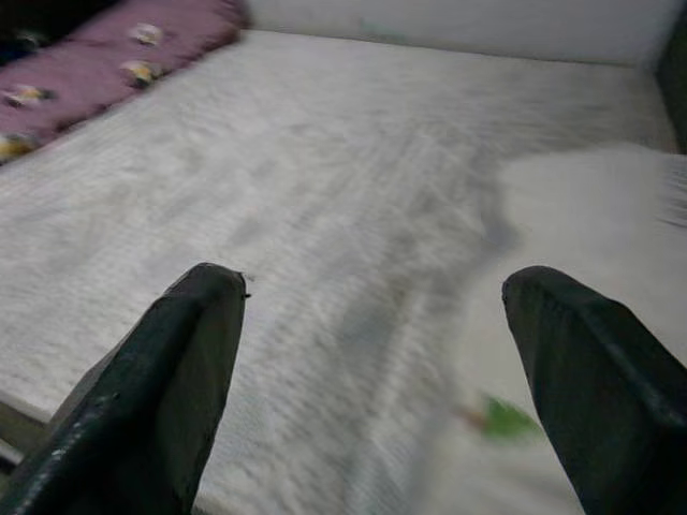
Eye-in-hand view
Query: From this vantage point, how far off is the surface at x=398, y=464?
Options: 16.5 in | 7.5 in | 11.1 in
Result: 16.5 in
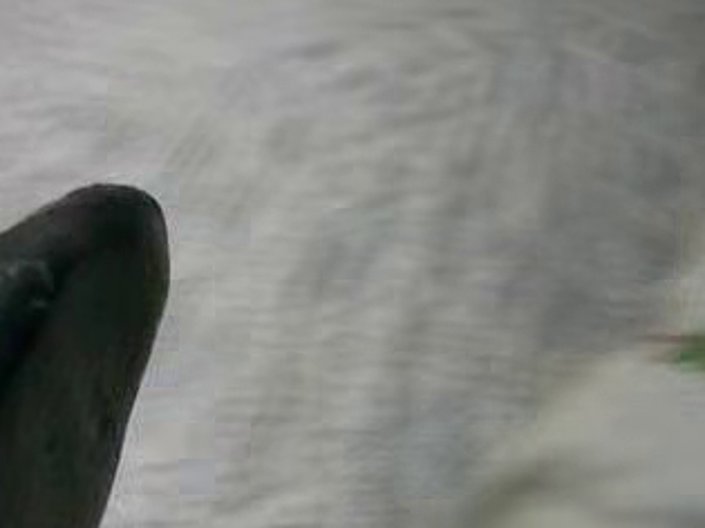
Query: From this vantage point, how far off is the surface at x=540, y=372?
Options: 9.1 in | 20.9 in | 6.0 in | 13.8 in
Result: 20.9 in
